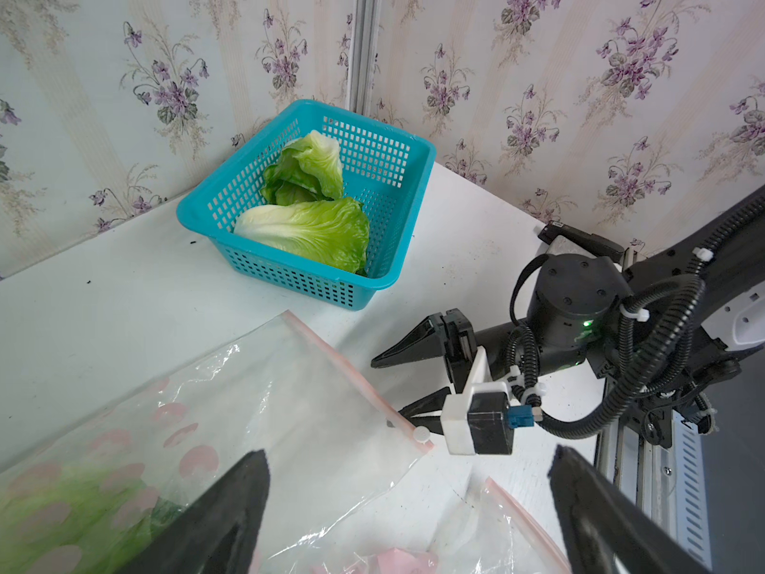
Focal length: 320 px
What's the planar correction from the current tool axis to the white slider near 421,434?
right 0.9cm, down 18.2cm
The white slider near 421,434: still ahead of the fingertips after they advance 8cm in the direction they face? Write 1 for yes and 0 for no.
1
